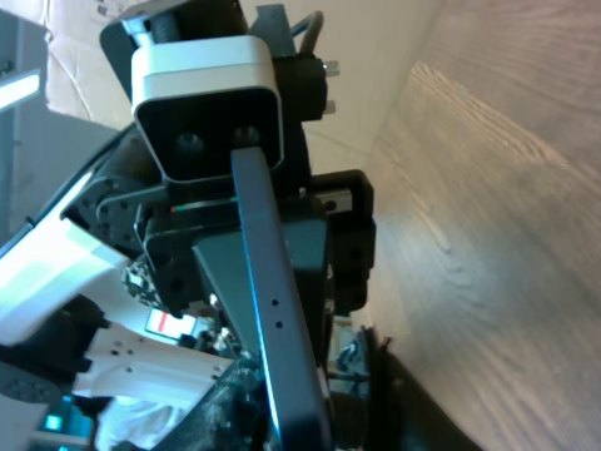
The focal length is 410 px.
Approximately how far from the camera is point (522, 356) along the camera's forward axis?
0.34 m

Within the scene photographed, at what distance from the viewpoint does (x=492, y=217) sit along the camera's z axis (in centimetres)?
43.7

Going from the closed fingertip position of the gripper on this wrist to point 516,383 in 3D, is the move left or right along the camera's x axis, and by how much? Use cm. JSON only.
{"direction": "right", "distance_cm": 18.2}

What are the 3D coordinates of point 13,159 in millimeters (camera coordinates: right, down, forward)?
(-2499, -574, 3683)

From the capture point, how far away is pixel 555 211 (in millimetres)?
354

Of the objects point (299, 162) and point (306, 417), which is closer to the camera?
point (306, 417)

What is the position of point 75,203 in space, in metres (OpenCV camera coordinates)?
(-0.141, -0.014, 0.265)

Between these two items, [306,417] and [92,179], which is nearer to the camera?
[306,417]

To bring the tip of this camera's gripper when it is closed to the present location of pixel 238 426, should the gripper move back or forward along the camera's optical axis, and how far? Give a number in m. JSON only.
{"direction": "back", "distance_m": 0.033}

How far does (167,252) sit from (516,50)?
511mm

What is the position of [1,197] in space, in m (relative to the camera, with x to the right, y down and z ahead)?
(-2.673, -0.253, 3.798)

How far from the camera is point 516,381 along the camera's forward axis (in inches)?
13.39

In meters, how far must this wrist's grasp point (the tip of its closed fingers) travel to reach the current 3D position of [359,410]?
0.46

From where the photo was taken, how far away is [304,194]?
0.17 m

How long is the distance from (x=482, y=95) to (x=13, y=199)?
14.250 feet

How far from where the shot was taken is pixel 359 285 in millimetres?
195

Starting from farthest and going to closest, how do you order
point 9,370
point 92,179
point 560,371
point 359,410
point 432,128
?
point 432,128 > point 359,410 > point 9,370 > point 560,371 > point 92,179

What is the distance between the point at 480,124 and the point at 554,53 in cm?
12.0

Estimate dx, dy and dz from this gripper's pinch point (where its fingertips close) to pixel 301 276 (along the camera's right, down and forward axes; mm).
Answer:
(-6, -17, 45)

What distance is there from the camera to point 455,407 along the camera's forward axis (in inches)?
15.98

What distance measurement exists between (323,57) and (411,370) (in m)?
0.63

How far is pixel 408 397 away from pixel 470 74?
62.0 cm

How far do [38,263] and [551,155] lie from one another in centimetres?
45.3

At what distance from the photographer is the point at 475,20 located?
625mm

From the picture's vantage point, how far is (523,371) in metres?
0.34

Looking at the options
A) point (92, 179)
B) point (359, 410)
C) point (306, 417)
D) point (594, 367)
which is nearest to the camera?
point (306, 417)

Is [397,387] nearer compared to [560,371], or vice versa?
[397,387]
